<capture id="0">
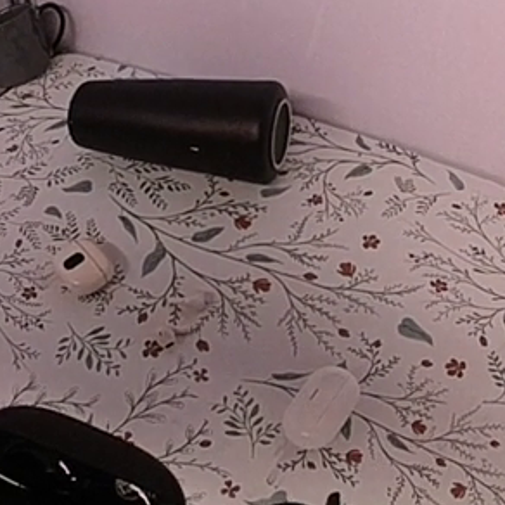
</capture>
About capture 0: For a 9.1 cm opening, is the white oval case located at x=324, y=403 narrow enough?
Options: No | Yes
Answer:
Yes
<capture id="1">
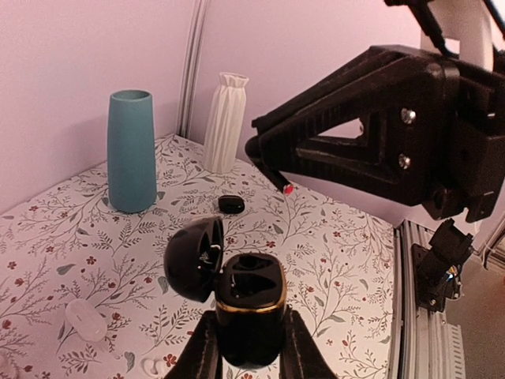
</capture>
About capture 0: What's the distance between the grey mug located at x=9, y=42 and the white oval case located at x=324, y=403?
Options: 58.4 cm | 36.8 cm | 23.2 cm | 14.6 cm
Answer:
58.4 cm
